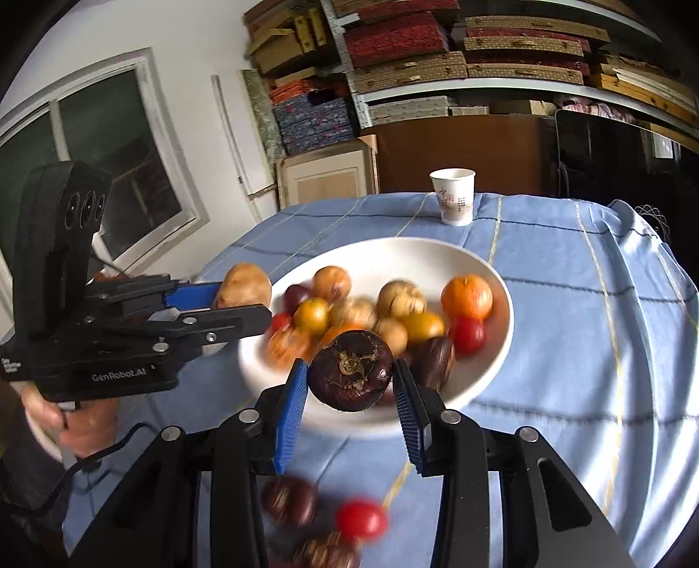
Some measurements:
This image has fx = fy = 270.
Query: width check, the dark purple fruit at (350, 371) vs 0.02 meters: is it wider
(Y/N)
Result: Y
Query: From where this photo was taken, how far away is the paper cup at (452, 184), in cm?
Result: 36.0 centimeters
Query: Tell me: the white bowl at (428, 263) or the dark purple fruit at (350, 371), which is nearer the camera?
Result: the dark purple fruit
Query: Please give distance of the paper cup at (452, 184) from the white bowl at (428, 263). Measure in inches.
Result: 6.0 inches
